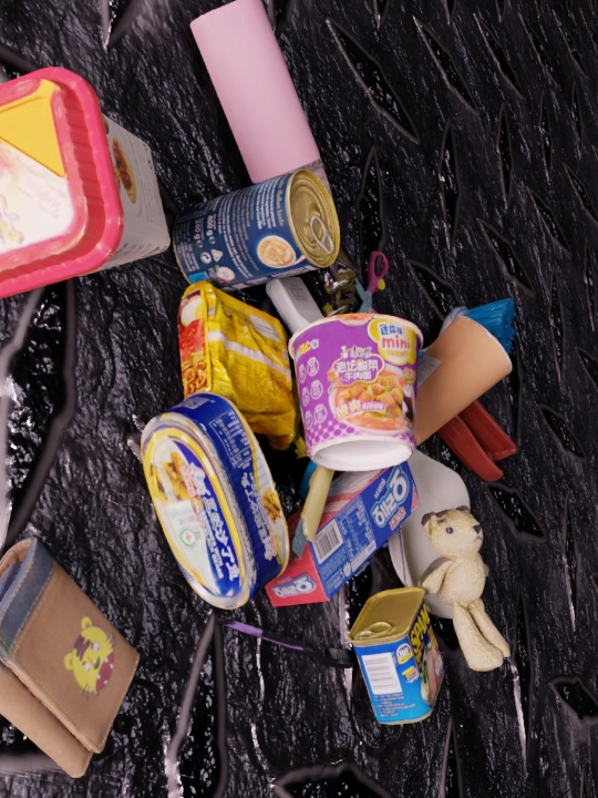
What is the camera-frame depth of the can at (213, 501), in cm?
71.0
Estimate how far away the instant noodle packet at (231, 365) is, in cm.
79.8
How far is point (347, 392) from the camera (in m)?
0.755
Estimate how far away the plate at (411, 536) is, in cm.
103.3
